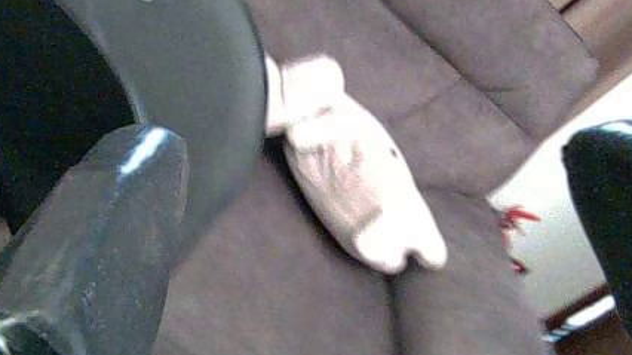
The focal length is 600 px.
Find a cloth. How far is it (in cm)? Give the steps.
Pixel: (349, 167)
Edges: (288, 62), (405, 264)
Size in the image = √((405 - 288)² + (264 - 62)²) = 233 px
Real size ≈ 36.5 cm
Depth = focal length × real size / size in the image = 600 × 36.5 / 233 = 94.0 cm
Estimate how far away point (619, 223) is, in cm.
8.6
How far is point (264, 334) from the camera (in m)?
0.753
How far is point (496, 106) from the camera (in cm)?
117.6
